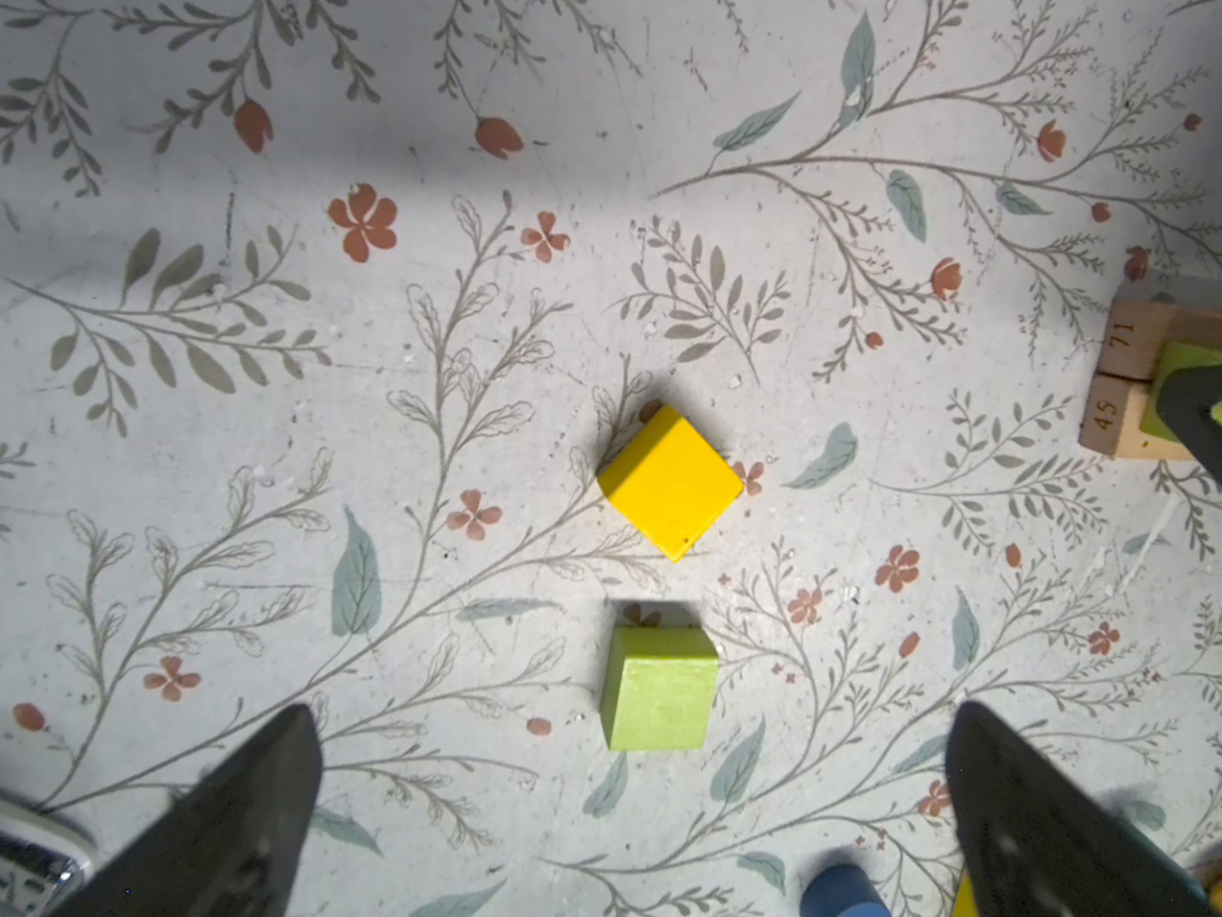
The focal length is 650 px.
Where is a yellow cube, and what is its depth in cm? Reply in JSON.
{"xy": [672, 485], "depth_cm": 18.2}
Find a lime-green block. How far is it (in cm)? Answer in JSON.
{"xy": [665, 662], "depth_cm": 19.3}
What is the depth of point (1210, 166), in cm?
22.7
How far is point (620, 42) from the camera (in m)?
0.172
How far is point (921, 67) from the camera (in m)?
0.194
